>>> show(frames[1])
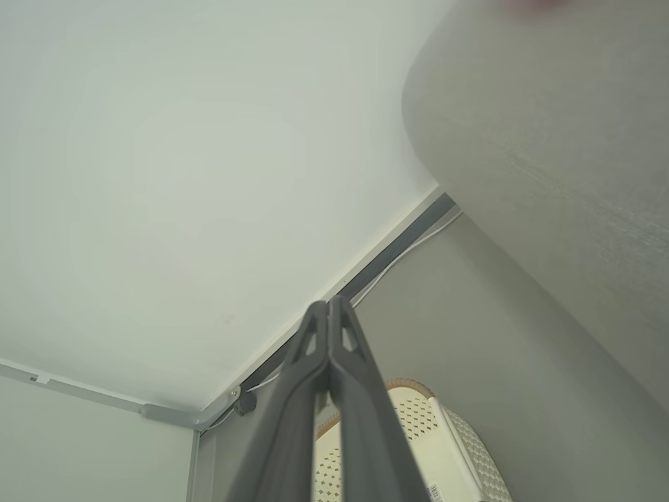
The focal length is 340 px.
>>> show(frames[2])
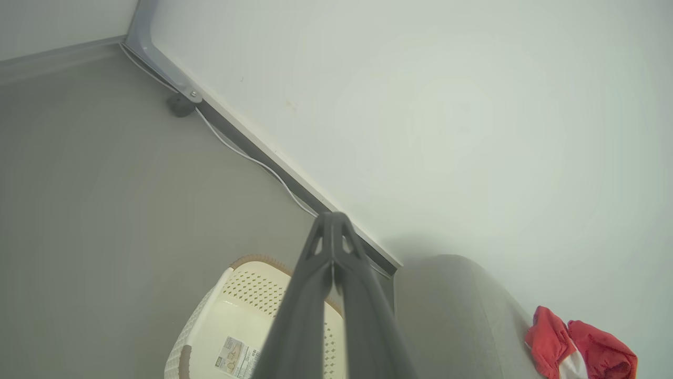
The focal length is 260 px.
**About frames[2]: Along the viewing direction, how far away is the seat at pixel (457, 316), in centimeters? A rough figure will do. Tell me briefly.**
Somewhere near 60 centimeters.

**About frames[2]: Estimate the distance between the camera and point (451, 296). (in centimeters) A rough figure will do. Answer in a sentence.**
Point (451, 296) sits about 64 centimeters away.

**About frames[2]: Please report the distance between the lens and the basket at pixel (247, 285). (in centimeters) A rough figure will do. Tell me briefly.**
Looks like 50 centimeters.

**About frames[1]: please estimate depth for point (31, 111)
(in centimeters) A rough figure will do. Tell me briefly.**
About 54 centimeters.

